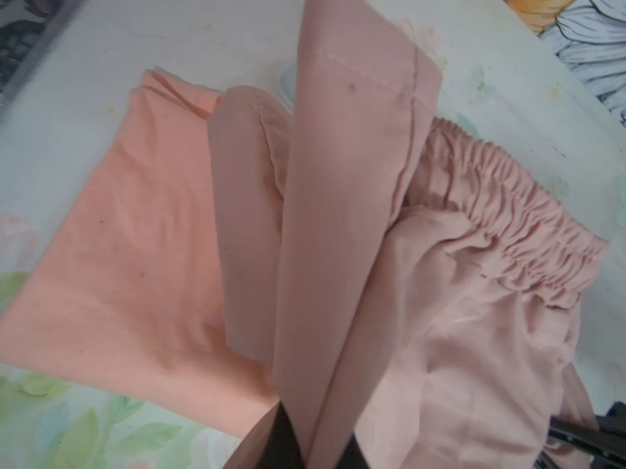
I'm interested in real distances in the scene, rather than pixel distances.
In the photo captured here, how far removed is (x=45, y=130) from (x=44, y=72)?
46mm

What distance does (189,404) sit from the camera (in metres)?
0.211

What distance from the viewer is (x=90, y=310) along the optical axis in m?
0.194

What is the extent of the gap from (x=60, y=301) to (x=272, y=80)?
249 mm

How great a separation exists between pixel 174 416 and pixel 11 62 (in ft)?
1.046

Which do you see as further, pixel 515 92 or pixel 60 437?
pixel 515 92

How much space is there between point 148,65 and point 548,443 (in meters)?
0.406

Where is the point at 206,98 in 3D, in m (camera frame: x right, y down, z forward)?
(-0.097, -0.117, 0.238)

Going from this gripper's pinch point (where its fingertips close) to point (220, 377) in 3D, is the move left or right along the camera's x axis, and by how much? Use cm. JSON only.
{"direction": "left", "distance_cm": 7.3}

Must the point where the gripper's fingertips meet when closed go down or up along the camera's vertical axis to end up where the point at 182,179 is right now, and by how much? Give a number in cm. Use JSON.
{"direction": "up", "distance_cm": 9.1}

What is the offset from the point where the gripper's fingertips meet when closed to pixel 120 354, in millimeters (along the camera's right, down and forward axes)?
(-141, 35, 101)

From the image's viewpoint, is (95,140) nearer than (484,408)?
No

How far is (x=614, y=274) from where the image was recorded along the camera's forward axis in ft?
1.426

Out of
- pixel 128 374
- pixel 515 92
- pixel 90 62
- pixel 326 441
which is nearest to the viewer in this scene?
pixel 326 441

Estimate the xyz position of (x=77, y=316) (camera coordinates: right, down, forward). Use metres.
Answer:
(-0.170, 0.055, 0.191)

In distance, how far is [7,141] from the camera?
0.203 metres

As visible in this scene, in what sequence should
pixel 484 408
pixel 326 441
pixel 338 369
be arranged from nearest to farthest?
pixel 326 441
pixel 338 369
pixel 484 408

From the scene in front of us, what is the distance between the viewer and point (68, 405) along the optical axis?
0.703 feet

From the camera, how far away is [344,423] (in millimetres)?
67

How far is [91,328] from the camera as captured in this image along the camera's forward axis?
193 millimetres

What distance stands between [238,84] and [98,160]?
0.138 metres

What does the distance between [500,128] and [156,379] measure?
0.475m

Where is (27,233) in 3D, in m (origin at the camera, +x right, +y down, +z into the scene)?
(-0.224, -0.001, 0.206)

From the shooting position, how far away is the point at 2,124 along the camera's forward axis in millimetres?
202

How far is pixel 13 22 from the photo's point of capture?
8.28 inches

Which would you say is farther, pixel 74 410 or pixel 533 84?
pixel 533 84

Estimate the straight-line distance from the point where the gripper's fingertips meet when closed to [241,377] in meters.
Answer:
0.153
